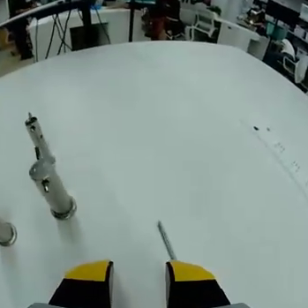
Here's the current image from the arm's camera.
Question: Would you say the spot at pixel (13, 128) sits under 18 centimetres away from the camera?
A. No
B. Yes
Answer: A

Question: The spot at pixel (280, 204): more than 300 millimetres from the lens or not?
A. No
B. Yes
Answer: A

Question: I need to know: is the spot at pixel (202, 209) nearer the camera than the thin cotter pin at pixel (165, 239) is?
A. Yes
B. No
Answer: B

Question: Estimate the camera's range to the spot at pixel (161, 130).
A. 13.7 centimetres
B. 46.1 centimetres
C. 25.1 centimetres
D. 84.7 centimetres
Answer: C

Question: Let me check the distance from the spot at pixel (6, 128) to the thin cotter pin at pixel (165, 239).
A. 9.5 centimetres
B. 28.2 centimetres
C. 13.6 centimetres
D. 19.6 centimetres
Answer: B

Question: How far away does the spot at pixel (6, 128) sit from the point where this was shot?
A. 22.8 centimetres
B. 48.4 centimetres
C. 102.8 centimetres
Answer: A

